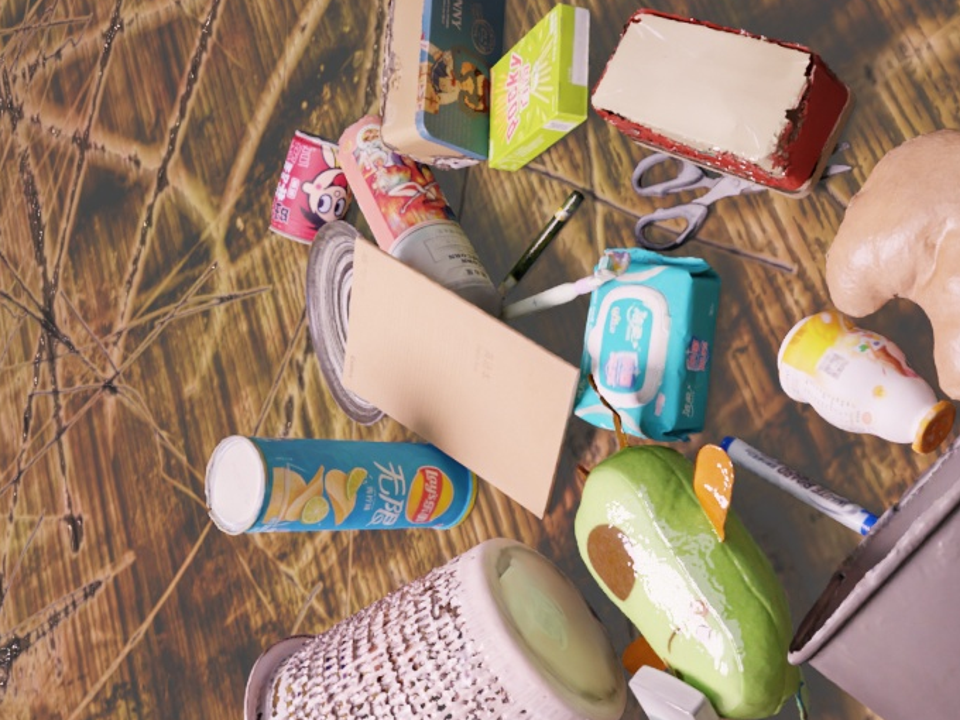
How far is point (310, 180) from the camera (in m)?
1.143
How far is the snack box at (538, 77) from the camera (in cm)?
99.1
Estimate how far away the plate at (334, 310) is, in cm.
111.7
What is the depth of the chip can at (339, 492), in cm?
98.3
